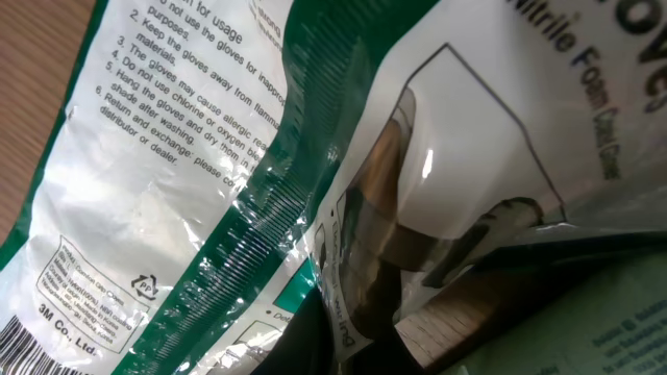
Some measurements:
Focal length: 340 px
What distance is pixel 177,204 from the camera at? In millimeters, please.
Its depth is about 89 mm.
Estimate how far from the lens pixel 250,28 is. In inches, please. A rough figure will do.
It's 3 in away.
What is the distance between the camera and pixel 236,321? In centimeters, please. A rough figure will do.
Looks like 10 cm.
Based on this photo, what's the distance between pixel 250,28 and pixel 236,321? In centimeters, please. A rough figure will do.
I get 8 cm.
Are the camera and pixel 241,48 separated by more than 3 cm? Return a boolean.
true
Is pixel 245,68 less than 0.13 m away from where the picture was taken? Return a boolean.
true
